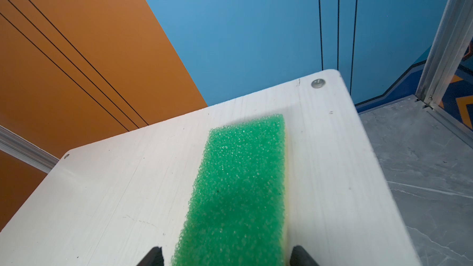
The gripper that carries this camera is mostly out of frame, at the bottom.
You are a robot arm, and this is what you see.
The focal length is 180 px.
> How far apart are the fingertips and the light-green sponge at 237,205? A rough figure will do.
approximately 1 inch
